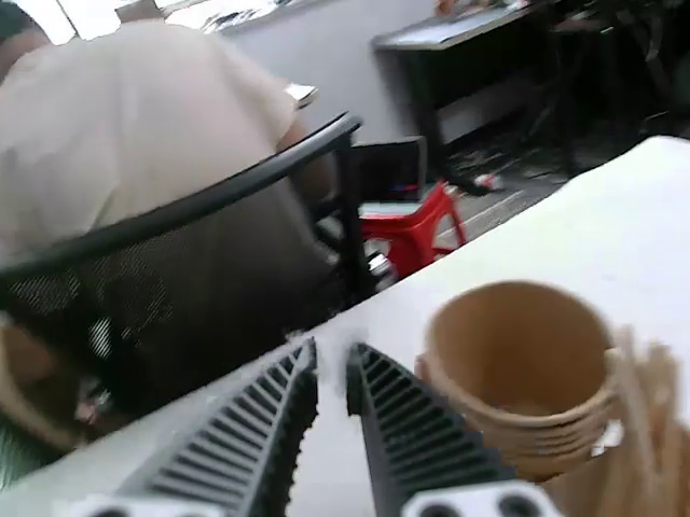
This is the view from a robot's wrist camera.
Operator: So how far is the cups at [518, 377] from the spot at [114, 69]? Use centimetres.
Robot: about 55 cm
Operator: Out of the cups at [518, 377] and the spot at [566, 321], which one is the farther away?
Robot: the cups at [518, 377]
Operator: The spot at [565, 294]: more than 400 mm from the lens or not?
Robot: no
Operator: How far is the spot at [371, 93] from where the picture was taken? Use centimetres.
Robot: about 224 cm
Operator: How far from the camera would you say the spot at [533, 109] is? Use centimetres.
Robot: about 235 cm
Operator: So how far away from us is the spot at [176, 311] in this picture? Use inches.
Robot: about 24 in
